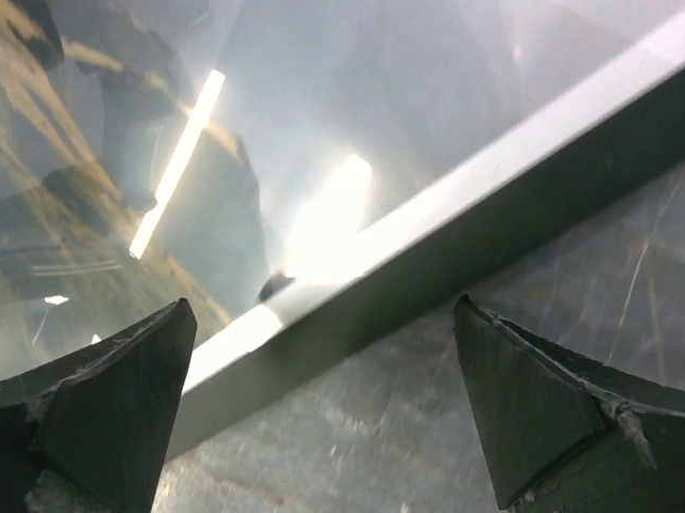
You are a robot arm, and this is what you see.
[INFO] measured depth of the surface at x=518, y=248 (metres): 0.146
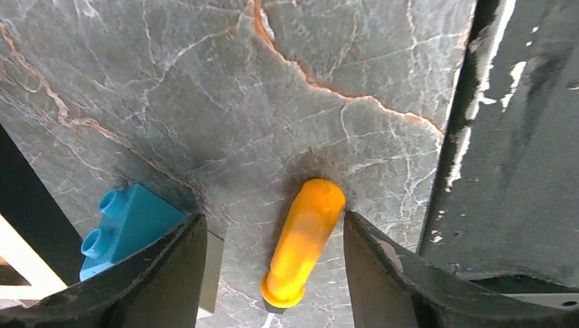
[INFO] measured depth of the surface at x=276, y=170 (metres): 0.133
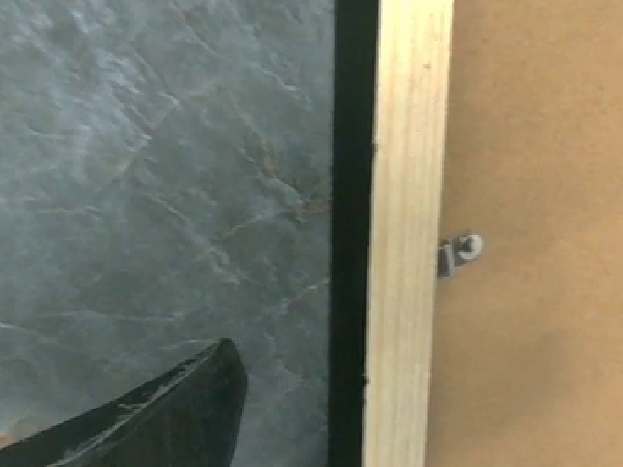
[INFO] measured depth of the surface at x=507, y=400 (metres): 0.176
